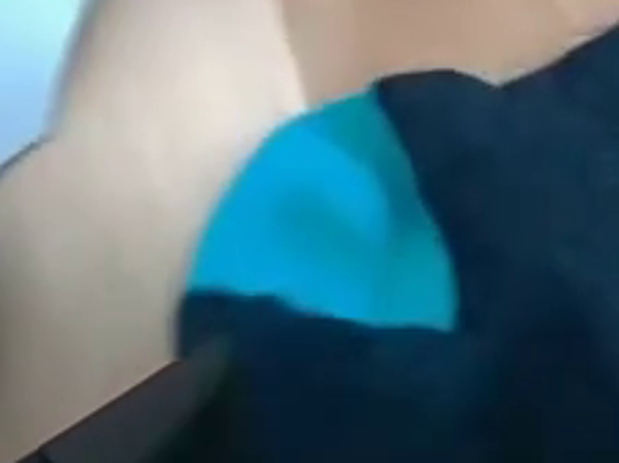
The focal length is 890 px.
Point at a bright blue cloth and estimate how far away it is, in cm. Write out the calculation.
Pixel: (321, 239)
Edges: (320, 315), (363, 97)
Size in the image = √((363 - 320)² + (315 - 97)²) = 222 px
True size ≈ 3.7 cm
Distance from the camera = focal length × true size / size in the image = 890 × 3.7 / 222 = 14.8 cm
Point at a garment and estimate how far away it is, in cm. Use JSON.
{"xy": [456, 431], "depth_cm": 13.5}
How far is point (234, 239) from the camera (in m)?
0.135
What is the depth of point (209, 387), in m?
0.089
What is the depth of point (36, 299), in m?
0.138
